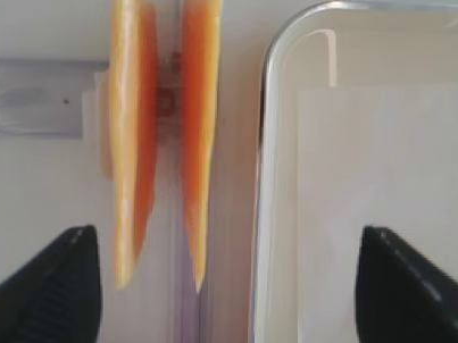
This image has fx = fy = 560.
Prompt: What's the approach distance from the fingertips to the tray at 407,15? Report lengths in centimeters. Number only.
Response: 12.7

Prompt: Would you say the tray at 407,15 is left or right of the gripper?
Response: right

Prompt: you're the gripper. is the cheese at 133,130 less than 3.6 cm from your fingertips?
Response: no

